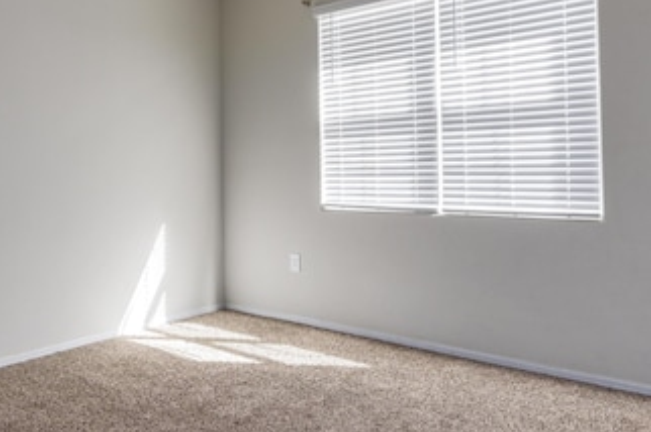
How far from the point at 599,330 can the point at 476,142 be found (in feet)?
3.61

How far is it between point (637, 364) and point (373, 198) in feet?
5.29

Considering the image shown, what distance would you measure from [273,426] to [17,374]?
1.50m

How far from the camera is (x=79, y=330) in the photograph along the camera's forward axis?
3753mm

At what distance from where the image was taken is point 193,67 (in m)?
4.39

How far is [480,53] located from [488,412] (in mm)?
1821

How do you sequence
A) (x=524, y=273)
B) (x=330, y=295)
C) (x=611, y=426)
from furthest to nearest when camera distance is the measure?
(x=330, y=295)
(x=524, y=273)
(x=611, y=426)

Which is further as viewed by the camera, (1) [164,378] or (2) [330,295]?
(2) [330,295]

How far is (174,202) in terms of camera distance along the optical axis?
4.32m

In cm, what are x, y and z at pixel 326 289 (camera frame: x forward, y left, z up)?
(419, 1, -47)

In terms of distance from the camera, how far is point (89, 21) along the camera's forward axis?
3696 millimetres

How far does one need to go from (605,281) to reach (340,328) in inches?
63.4

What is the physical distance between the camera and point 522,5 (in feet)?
10.8

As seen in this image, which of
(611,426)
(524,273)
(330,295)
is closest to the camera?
(611,426)

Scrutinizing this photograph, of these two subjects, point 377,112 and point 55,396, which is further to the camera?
point 377,112

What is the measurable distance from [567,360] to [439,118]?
4.62 feet

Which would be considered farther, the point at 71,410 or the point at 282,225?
the point at 282,225

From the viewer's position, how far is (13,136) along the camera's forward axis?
3.34 m

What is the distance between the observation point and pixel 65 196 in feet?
11.9

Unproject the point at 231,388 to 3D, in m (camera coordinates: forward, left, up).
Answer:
(3.06, 0.46, -0.81)

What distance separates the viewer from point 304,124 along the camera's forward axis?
420 cm

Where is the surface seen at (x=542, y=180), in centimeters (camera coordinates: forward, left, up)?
(333, -108, 19)

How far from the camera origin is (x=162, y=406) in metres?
2.82
